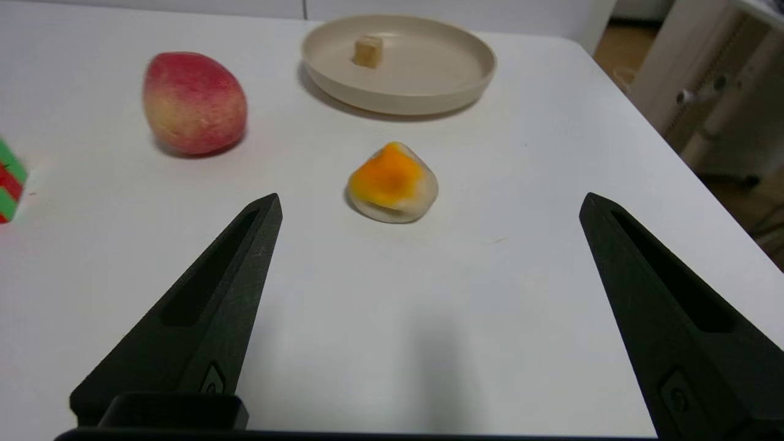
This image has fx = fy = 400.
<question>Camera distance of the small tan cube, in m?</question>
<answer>0.447</answer>
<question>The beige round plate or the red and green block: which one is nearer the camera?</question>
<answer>red and green block</answer>
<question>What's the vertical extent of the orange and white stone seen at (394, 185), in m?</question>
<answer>0.044</answer>
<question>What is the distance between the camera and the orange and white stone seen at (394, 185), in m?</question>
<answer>0.276</answer>
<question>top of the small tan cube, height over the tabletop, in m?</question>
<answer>0.030</answer>
